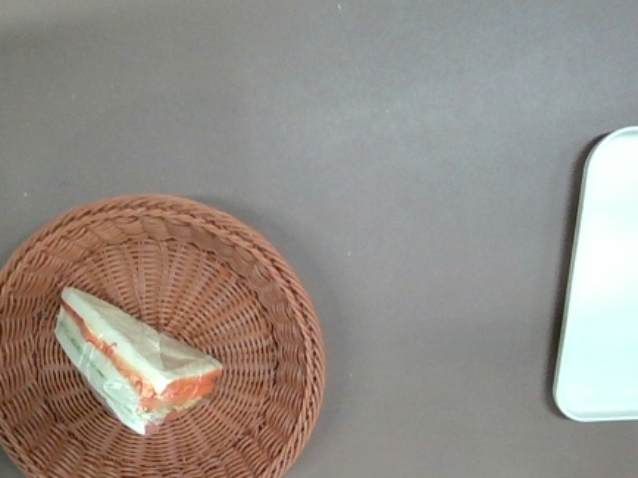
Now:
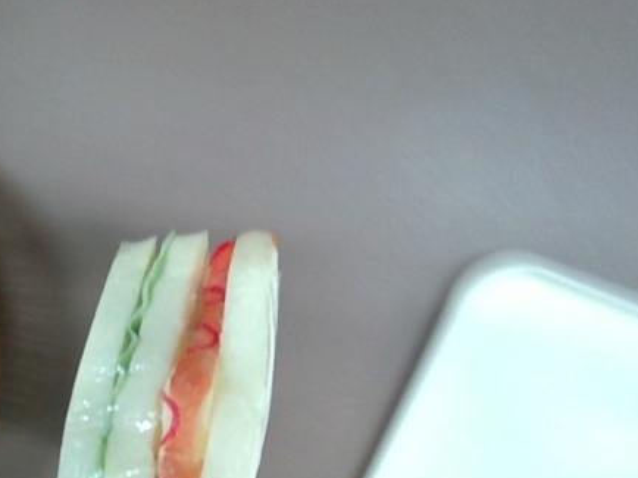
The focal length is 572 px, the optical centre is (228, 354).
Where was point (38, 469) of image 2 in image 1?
[337, 405]
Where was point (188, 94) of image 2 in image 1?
[369, 108]
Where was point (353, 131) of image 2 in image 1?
[483, 90]
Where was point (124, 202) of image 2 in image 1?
[346, 195]
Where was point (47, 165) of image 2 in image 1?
[287, 191]
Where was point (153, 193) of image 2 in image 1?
[364, 181]
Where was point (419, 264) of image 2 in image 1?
[551, 156]
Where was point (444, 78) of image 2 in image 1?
[530, 35]
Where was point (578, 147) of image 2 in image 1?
[627, 43]
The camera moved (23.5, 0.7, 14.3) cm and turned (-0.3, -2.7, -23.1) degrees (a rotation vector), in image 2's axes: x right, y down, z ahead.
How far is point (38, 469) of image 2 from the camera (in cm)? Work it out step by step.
In image 1: (337, 405)
Lens distortion: small
Without the rotation = (337, 405) rotated by (0.3, 2.7, 23.1) degrees = (336, 447)
Shift in x = 336 - 38 = 298 px
Pixels from centre = 336 - 228 = 108 px
Depth = (focal length * move right - pixels from centre * move ahead) / shift = (572 * 23.5 - 108 * 14.3) / 298 = (13442 - 1544.4) / 298 = 11897.6 / 298 = 39.9 cm
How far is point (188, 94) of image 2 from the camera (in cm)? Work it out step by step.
In image 1: (369, 108)
Lens distortion: small
Without the rotation = (369, 108) rotated by (0.3, 2.7, 23.1) degrees = (486, 182)
Shift in x = 486 - 188 = 298 px
Pixels from centre = 486 - 228 = 258 px
Depth = (focal length * move right - pixels from centre * move ahead) / shift = (572 * 23.5 - 258 * 14.3) / 298 = (13442 - 3689.4) / 298 = 9752.6 / 298 = 32.7 cm
